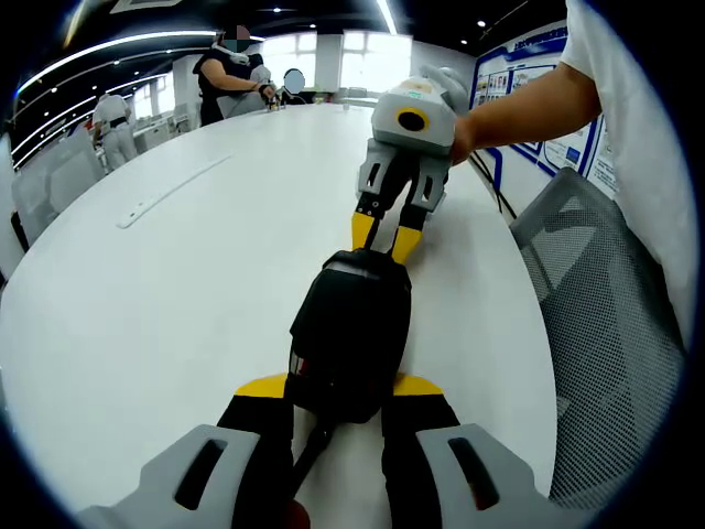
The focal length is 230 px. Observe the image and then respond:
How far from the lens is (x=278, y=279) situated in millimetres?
208

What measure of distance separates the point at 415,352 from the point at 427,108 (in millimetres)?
194

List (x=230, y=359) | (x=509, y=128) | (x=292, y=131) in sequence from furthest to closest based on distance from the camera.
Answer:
1. (x=292, y=131)
2. (x=509, y=128)
3. (x=230, y=359)

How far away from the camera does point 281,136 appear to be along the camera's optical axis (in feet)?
2.00

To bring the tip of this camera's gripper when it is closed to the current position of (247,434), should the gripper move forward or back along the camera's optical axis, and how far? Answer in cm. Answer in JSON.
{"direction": "back", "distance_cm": 5.7}

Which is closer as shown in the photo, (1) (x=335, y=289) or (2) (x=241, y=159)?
(1) (x=335, y=289)

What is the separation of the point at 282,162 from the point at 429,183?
32.8 centimetres

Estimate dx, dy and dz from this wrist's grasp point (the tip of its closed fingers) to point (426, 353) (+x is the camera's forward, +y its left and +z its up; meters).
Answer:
(0.051, -0.059, -0.008)

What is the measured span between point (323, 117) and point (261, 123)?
0.30 m

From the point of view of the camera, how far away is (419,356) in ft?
0.54

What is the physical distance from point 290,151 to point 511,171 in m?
2.69

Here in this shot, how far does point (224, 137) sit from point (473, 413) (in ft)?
3.00

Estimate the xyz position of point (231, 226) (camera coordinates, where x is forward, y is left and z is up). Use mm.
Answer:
(260, 143, 52)

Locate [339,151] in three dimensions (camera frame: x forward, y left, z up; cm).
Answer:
(49.9, 1.7, 27.6)

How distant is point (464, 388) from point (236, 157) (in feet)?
1.93

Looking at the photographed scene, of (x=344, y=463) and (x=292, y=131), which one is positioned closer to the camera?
(x=344, y=463)

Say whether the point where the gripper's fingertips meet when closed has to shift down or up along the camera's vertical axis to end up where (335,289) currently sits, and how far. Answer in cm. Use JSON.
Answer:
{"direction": "up", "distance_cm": 5.1}

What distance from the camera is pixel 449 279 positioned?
0.739 feet

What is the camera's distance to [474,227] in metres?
0.30

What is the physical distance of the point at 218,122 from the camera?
90.9 centimetres

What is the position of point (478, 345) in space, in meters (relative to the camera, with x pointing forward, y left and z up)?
(0.173, -0.116, -0.068)

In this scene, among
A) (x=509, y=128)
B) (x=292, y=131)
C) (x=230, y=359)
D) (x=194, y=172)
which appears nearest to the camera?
(x=230, y=359)

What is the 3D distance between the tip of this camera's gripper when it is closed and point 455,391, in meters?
0.09

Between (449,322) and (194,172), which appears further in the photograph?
(194,172)

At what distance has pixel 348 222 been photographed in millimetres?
281

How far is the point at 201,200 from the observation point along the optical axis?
30.5 cm

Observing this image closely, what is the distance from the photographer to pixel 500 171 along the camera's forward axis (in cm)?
224.7
